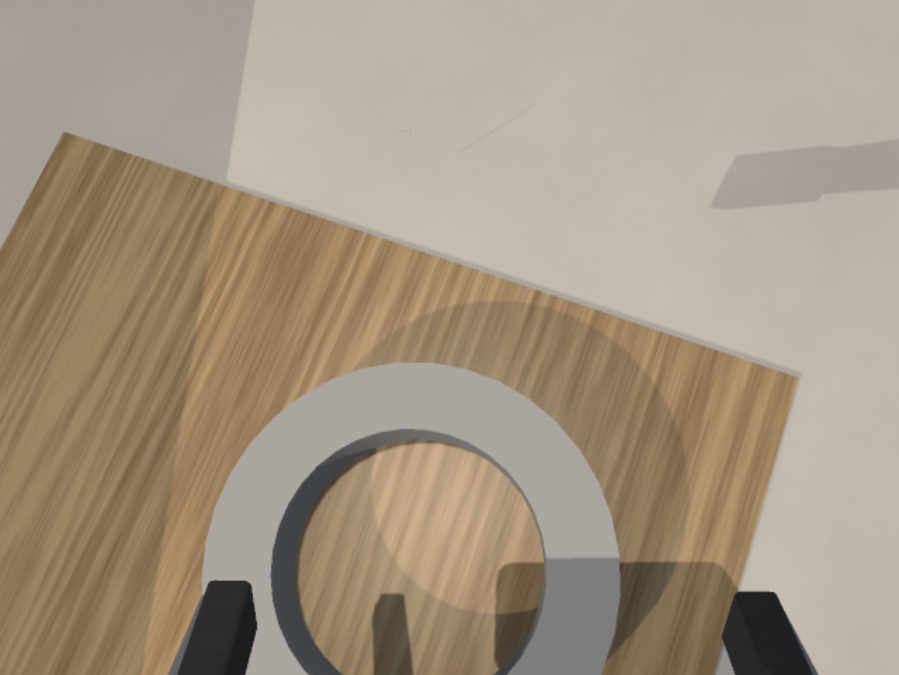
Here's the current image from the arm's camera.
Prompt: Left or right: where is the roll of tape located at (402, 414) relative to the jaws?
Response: left

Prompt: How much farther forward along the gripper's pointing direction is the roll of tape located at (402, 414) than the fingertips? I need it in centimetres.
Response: 9.4 cm

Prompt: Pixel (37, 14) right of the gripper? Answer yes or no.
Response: no

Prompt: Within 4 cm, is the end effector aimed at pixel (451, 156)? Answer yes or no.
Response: yes

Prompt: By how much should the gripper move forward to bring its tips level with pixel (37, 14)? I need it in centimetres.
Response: 23.6 cm

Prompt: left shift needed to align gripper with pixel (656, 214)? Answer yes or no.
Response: no

